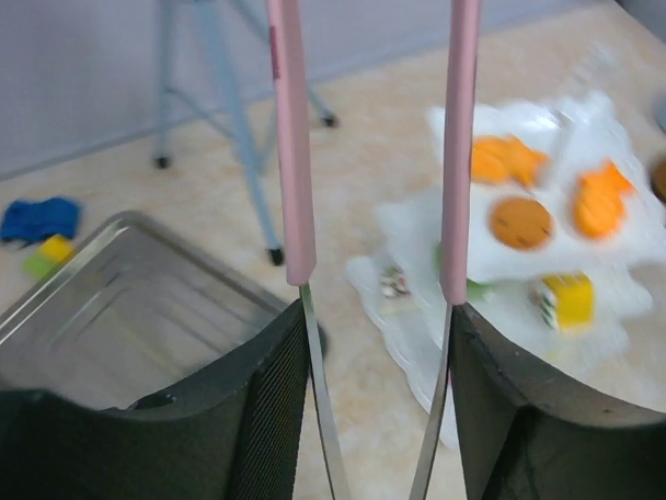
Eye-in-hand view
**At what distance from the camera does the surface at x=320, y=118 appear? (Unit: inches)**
28.3 in

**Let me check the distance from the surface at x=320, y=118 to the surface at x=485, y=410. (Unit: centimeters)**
66.8 cm

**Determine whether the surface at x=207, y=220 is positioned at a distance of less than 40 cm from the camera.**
No

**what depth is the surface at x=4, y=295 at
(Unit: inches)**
24.3 in

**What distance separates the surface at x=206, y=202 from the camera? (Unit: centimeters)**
66.1 cm

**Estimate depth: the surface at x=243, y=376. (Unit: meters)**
0.087 m

